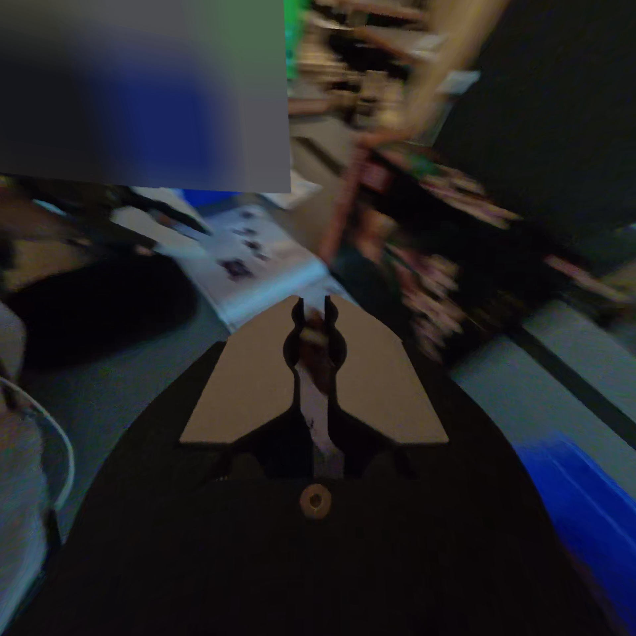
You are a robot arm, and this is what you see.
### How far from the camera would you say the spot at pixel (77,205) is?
0.221 m

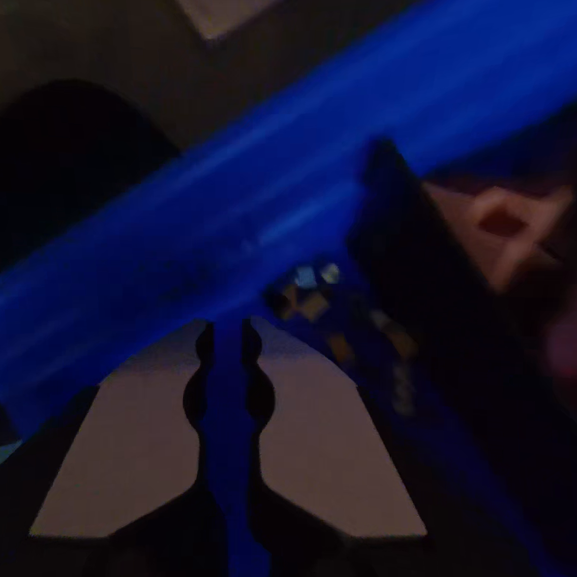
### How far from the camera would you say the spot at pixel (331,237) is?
0.177 m

